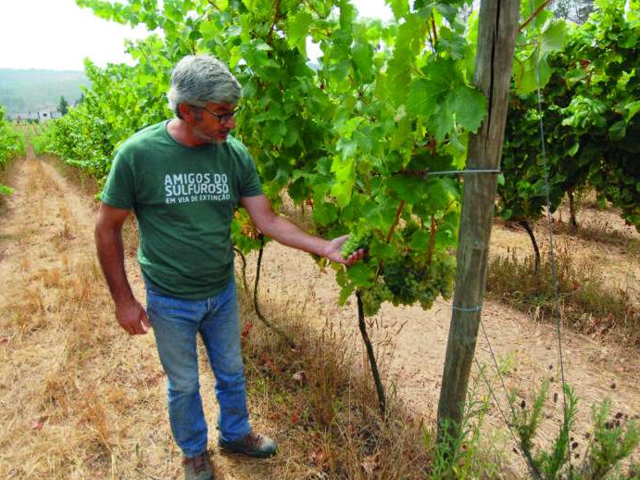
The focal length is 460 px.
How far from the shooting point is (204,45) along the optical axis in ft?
10.1

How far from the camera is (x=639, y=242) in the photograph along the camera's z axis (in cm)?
661

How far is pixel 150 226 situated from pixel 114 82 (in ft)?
29.2

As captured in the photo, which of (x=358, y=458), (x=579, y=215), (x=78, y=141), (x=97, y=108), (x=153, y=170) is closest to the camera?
(x=153, y=170)

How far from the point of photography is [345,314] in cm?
461

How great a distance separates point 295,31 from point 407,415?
7.62 feet

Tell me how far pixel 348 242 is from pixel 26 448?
2.50m

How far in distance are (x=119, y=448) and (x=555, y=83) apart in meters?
5.08

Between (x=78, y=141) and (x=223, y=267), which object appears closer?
(x=223, y=267)

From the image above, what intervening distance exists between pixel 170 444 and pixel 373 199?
202 cm

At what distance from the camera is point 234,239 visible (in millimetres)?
3621

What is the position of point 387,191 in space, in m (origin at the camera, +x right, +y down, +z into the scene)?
(0.30, -0.21, 1.97)

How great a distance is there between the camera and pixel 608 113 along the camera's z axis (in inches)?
159

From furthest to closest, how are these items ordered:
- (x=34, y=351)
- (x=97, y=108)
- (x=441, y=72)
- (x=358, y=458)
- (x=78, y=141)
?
1. (x=78, y=141)
2. (x=97, y=108)
3. (x=34, y=351)
4. (x=358, y=458)
5. (x=441, y=72)

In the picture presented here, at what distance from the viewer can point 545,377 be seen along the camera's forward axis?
11.2 ft

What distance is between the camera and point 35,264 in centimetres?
665

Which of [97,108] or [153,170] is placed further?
[97,108]

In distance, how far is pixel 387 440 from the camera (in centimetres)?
245

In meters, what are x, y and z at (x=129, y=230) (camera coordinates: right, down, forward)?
(-3.15, -0.17, 7.95)

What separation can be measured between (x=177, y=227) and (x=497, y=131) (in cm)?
144

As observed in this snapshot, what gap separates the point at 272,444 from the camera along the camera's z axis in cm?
271

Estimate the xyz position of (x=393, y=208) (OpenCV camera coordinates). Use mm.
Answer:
(321, -134, 1948)

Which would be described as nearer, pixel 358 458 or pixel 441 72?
pixel 441 72
